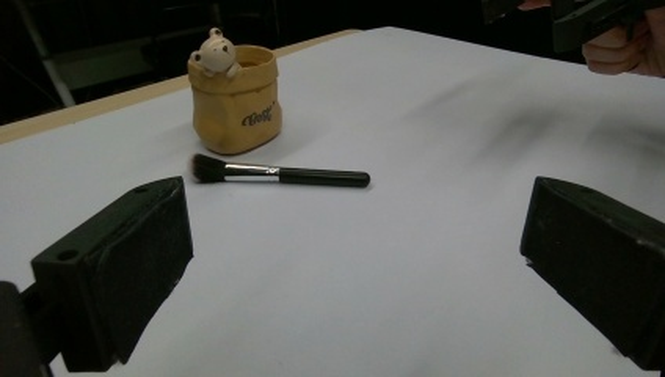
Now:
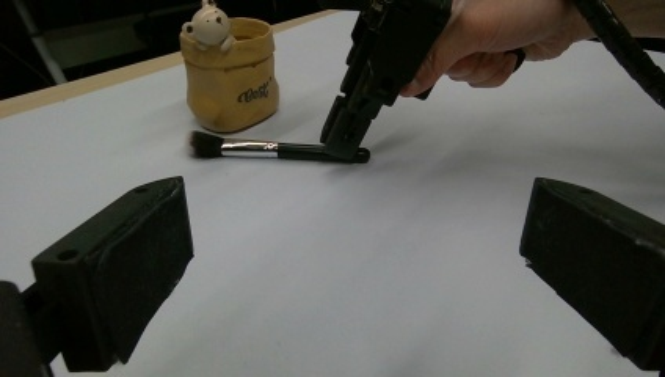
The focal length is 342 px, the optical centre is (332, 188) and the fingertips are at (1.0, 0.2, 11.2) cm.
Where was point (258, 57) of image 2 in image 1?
[262, 82]
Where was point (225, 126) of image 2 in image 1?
[229, 148]
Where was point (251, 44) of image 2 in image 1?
[256, 71]
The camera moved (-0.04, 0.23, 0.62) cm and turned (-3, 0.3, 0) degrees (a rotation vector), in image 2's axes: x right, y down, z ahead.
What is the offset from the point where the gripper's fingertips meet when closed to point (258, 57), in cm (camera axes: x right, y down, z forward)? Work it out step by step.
In image 1: (262, 82)
Lens distortion: small
With the camera's turn undone = (262, 82) rotated by (3, -0.3, 0) degrees = (259, 62)
Parallax in y = 62 - 57 = 5 px, too small to triangulate
Depth by eye ≈ 28.3 cm
Right of the camera = (x - centre x) * depth / focal length = (258 - 332) * 28.3 / 342 = -6.1 cm
Down from the camera = (y - centre y) * depth / focal length = (57 - 188) * 28.3 / 342 = -10.8 cm
Offset = (right, down, depth) - fingertips = (-6.1, -10.8, 28.3) - (1.0, 0.2, 11.2) = (-7.1, -11.0, 17.1) cm
Is that point where the fingertips would close? no
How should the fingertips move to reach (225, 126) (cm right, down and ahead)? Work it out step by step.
In image 1: (229, 148)
Lens distortion: small
With the camera's turn undone = (229, 148) rotated by (3, -0.3, 0) degrees = (226, 130)
Parallax in y = 130 - 126 = 4 px, too small to triangulate
Depth by eye ≈ 29.8 cm
Right of the camera = (x - centre x) * depth / focal length = (225 - 332) * 29.8 / 342 = -9.3 cm
Down from the camera = (y - centre y) * depth / focal length = (126 - 188) * 29.8 / 342 = -5.4 cm
Offset = (right, down, depth) - fingertips = (-9.3, -5.4, 29.8) - (1.0, 0.2, 11.2) = (-10.3, -5.6, 18.6) cm
Is that point where the fingertips would close? no
